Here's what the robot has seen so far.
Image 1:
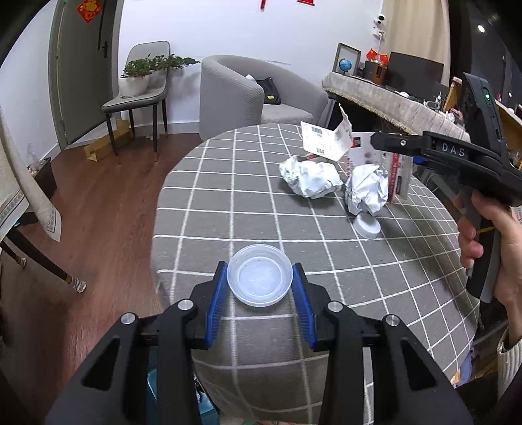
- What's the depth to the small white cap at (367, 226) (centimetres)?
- I'd say 18.5 centimeters.
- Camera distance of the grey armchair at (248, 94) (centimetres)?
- Roughly 73.8 centimeters.
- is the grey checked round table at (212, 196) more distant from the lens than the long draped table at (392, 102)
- no
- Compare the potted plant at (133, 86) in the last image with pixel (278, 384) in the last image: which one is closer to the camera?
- I'd say pixel (278, 384) in the last image.
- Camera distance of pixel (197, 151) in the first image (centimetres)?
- It's roughly 25.8 centimeters from the lens.
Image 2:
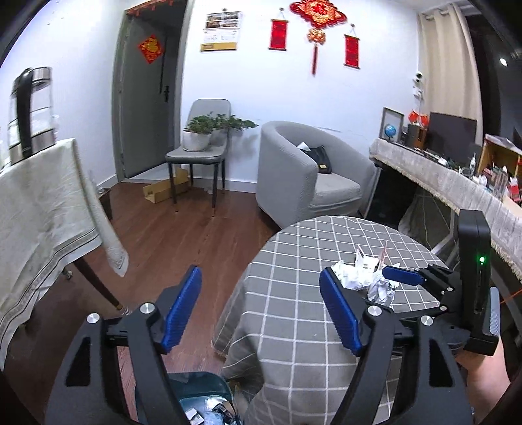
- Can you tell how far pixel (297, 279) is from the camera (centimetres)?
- The depth is 30.0 centimeters.
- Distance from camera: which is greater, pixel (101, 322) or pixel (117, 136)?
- It's pixel (117, 136).
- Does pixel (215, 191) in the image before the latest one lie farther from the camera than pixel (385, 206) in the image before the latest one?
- no
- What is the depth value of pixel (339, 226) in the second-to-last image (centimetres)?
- Roughly 19.1 centimeters from the viewpoint.
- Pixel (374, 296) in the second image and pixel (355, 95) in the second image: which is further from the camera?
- The more distant is pixel (355, 95) in the second image.
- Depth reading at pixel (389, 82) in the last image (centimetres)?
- Its depth is about 119.8 centimeters.
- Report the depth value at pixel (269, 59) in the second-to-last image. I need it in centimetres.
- 120.2 centimeters.
